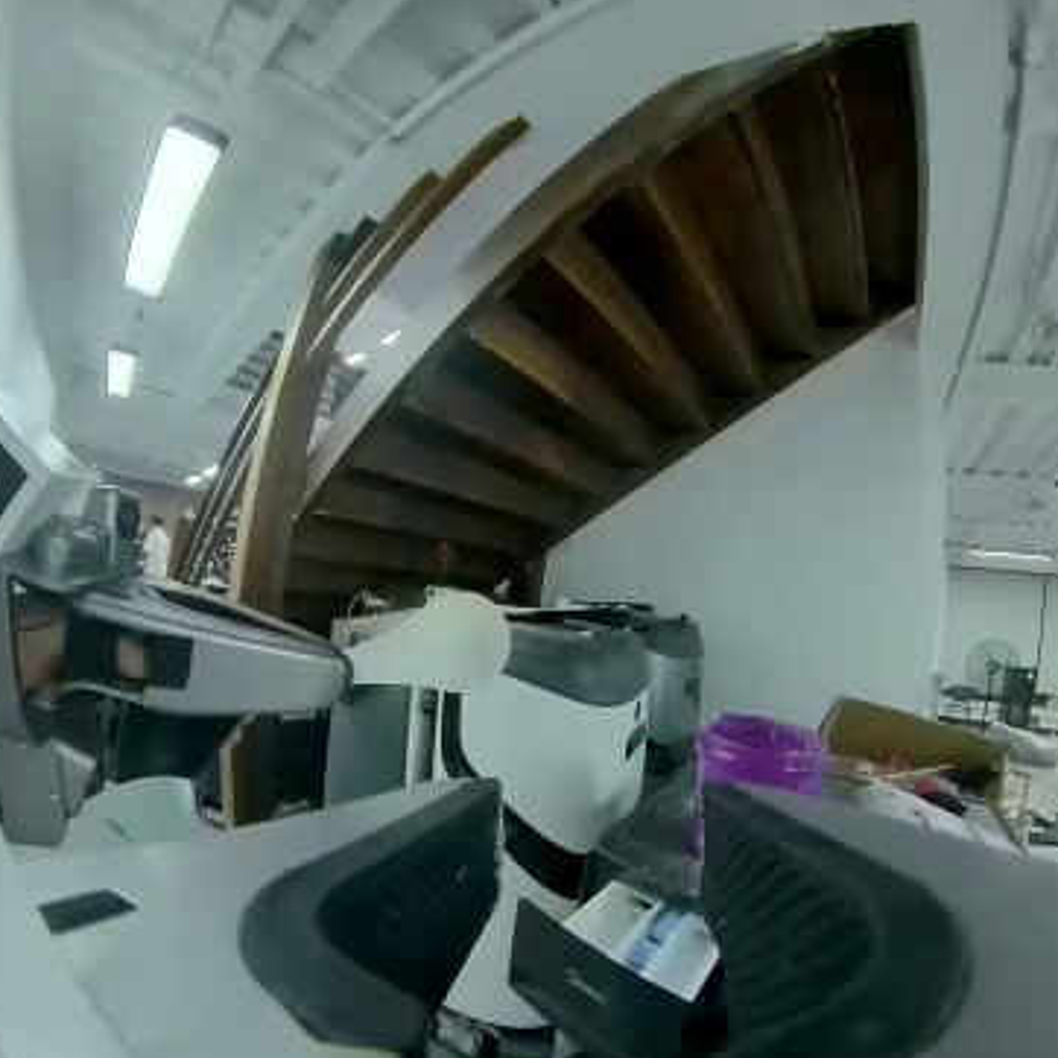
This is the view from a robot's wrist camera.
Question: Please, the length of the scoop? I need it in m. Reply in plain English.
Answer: The object referred to as the scoop is roughly 0.065m long.

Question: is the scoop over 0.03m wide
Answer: Yes.

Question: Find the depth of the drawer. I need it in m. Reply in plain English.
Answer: The drawer sits 0.393m from the camera.

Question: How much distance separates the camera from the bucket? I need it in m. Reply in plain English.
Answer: The bucket appears at a camera distance of 0.461m.

